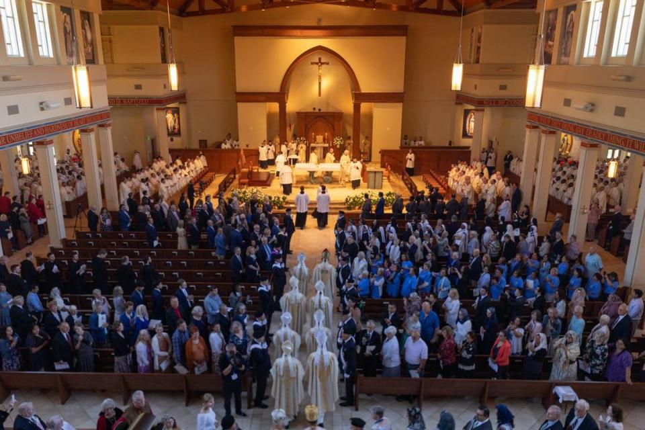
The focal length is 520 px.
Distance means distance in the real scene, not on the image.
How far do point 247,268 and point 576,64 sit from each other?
1073 cm

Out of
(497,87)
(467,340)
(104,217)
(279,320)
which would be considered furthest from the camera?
(497,87)

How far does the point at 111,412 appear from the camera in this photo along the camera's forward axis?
6.48 meters

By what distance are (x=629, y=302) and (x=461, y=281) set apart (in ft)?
10.7

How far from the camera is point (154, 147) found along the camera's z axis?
26.4 m

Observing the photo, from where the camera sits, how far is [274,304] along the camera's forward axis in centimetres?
1181

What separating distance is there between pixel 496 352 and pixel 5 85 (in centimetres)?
1232

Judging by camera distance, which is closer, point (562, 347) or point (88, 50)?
point (562, 347)

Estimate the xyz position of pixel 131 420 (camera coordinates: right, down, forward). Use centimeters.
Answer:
(-240, 257, 650)

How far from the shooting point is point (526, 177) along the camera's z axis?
59.1 feet

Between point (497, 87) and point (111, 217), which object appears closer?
point (111, 217)

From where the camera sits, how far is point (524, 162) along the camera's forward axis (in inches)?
707

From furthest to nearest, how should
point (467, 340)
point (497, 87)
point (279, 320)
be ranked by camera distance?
point (497, 87)
point (279, 320)
point (467, 340)

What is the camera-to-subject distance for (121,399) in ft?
29.7

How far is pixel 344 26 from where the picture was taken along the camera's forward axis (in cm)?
2620

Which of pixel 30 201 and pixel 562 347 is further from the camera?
pixel 30 201

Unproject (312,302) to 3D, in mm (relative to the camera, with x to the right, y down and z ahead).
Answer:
(-202, 1691, 10070)

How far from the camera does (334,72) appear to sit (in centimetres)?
2848

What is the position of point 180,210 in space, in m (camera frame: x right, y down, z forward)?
(-4.49, -0.14, 16.36)

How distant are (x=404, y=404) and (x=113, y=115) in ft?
74.1

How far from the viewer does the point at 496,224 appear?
15.7 meters

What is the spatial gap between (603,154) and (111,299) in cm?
2397

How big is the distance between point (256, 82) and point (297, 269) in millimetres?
17826
